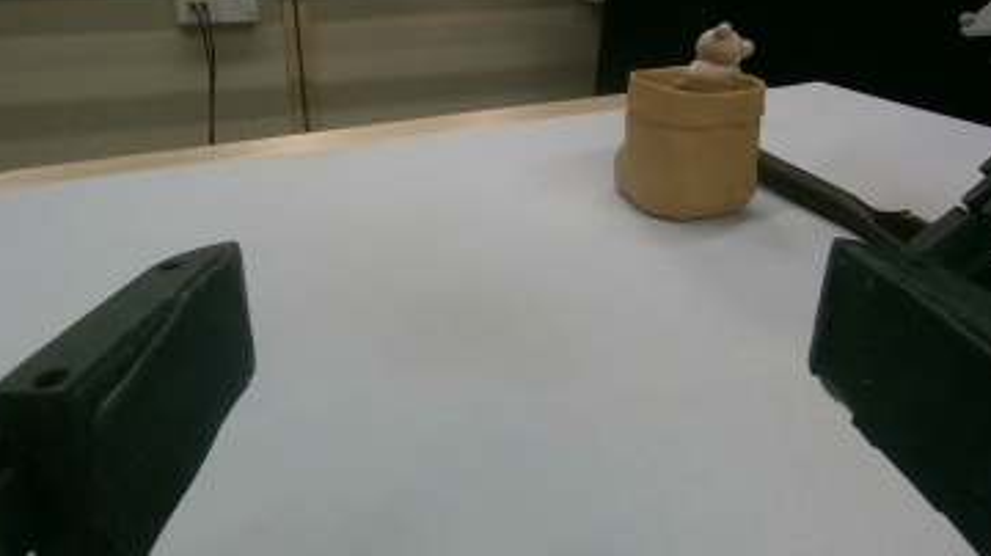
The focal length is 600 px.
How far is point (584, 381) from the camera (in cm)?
23.1
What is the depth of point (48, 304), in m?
0.263
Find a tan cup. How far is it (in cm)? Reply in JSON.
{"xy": [686, 155], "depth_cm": 33.2}
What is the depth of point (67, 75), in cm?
124.0
